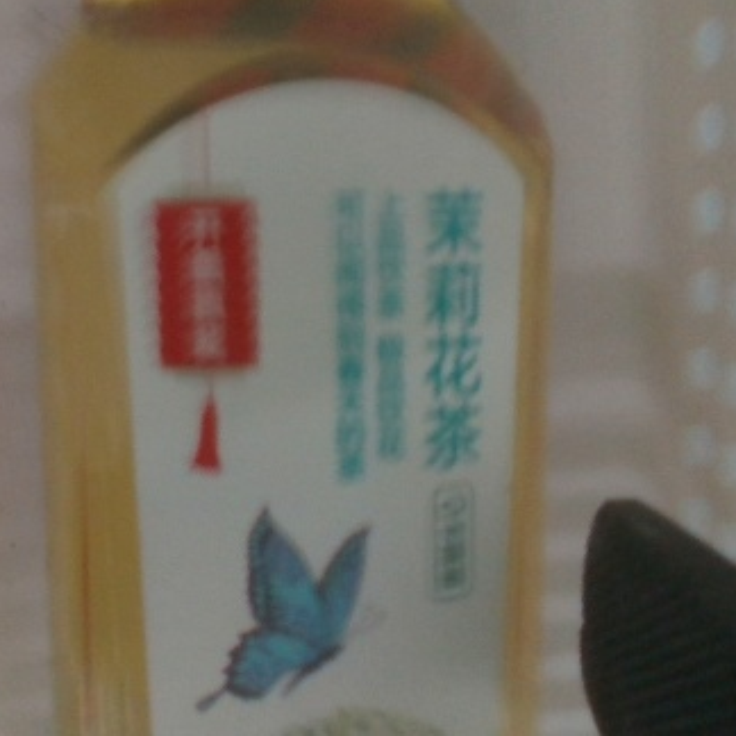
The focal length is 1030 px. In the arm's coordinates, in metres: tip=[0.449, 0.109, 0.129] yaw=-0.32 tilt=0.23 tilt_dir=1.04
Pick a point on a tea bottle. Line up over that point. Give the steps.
Tea bottle: at (289, 350)
Going straight down, the gripper lands at: (254, 527)
Gap right in the picture ≈ 0.006 m
Gap up in the picture ≈ 0.024 m
Picture right, in the arm's axes = (cos(yaw), sin(yaw)) = (cos(-0.32), sin(-0.32)) = (0.949, -0.315)
Picture up, in the arm's axes = (-sin(yaw), cos(yaw)) = (0.315, 0.949)
Move = gap right × picture right + gap up × picture up = 0.006 × (0.949, -0.315) + 0.024 × (0.315, 0.949) = (0.013, 0.021) m
Target = tip + move = (0.449, 0.109) + (0.013, 0.021) = (0.462, 0.130) m
Distance to move = √(0.013² + 0.021²) = 0.025 m
Lined up before the move (within 0.02 m)? 0.025 ≥ 0.02, so no
